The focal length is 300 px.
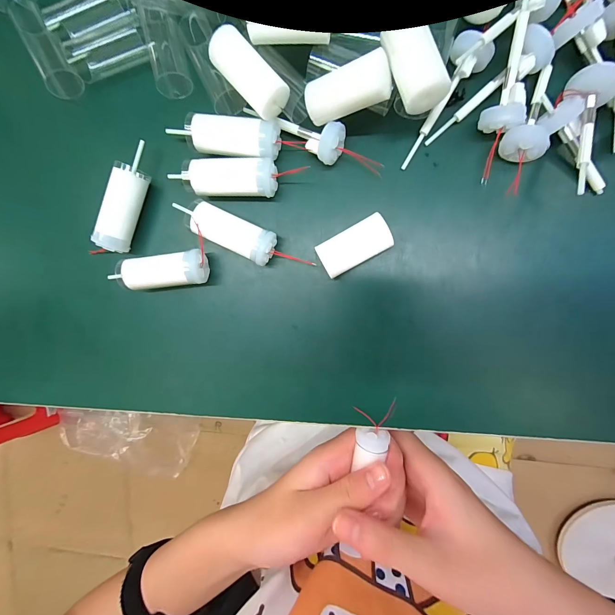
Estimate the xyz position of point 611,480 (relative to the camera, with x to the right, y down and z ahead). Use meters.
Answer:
(0.870, 0.493, 0.866)

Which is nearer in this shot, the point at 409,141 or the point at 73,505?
the point at 409,141

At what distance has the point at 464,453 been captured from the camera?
0.331 m

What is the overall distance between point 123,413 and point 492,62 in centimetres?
113.1

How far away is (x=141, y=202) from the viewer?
19.5 centimetres

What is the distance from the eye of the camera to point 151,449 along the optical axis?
0.976m

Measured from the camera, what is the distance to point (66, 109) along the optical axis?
0.212 meters

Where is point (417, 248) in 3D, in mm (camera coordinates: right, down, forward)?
(65, -35, 178)

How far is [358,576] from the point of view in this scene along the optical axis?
20.7cm

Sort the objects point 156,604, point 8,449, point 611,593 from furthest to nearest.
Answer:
point 8,449 > point 611,593 > point 156,604

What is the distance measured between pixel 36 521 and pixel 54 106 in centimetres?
159.8

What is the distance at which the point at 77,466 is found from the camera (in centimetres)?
114.8

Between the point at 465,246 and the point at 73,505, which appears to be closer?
the point at 465,246

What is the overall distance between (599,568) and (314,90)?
4.367 feet

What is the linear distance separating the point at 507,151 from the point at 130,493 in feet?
4.460

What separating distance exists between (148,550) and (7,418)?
1193 mm

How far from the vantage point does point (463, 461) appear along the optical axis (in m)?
0.321

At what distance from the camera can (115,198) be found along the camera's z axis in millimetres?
185

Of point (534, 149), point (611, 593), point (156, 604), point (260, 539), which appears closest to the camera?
point (534, 149)

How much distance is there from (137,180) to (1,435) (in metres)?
1.131

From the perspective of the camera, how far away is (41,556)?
4.007 feet

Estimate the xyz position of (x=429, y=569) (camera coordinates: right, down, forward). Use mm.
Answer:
(63, 134, 156)

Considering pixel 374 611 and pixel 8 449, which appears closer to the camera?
pixel 374 611
